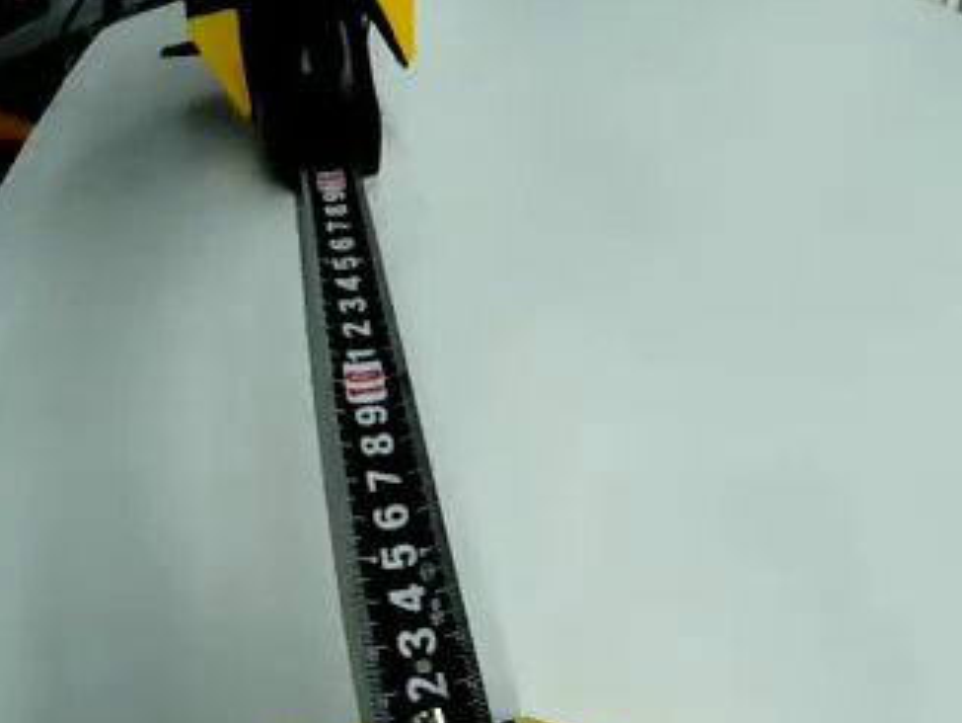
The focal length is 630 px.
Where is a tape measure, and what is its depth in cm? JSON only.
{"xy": [412, 641], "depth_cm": 12.7}
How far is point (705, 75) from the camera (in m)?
0.28
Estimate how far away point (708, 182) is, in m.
0.23
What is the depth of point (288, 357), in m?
0.19
